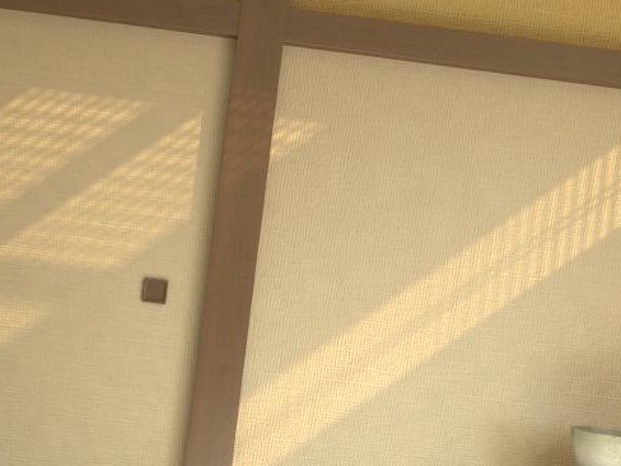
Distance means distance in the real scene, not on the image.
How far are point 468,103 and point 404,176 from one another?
409 mm

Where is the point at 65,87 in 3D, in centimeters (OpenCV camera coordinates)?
(-101, -60, 465)

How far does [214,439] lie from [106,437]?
1.49 feet

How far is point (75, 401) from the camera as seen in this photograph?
4.58 m

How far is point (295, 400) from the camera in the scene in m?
4.66

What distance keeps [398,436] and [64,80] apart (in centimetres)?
202

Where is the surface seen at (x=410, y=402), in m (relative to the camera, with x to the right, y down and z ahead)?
(0.41, 0.71, 4.70)

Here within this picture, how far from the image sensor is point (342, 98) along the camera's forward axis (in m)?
4.75

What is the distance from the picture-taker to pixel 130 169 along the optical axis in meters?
4.65

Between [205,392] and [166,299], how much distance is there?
417 millimetres

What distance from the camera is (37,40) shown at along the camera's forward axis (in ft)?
15.2

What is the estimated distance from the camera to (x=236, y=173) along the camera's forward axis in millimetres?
4613

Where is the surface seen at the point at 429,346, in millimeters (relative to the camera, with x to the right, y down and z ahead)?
(494, 476, 4723)

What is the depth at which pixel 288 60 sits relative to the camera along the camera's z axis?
15.5 ft

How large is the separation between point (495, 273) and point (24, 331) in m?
1.97

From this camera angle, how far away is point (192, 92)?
469cm

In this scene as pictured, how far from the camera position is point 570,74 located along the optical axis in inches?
188

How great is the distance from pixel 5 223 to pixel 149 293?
66cm
